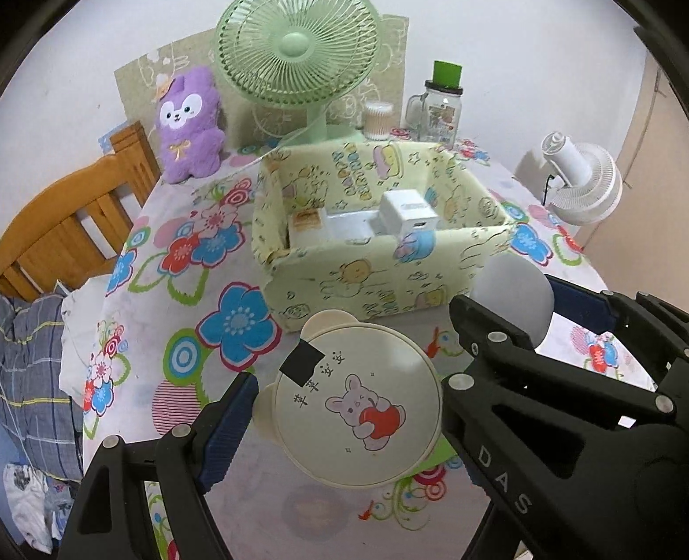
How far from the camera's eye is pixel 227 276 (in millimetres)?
277

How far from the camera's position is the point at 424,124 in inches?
17.37

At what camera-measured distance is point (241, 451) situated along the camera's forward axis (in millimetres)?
168

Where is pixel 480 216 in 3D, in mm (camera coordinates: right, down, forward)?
(121, -59, 218)

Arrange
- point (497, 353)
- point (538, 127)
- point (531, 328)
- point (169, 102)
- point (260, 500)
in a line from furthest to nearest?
1. point (538, 127)
2. point (169, 102)
3. point (260, 500)
4. point (531, 328)
5. point (497, 353)

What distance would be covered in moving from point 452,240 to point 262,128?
0.490 meters

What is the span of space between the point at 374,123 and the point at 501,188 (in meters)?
0.269

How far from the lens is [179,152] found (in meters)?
0.381

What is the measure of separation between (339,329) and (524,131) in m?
0.869

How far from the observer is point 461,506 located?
136mm

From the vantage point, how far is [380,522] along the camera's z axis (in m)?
0.134

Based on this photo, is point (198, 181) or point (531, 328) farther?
point (198, 181)

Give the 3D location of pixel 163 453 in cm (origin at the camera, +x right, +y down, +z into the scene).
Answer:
(-5.4, 4.9, 5.4)

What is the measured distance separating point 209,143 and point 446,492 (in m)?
0.574

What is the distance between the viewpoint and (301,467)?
89 millimetres

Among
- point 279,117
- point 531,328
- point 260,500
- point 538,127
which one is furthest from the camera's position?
point 538,127

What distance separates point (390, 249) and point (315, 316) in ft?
0.220

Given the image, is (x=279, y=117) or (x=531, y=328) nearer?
(x=531, y=328)

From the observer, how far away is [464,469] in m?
0.155

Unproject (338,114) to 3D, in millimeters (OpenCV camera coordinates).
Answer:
(-14, -363, 513)

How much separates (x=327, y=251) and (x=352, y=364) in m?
0.072

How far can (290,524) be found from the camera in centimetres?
13.3
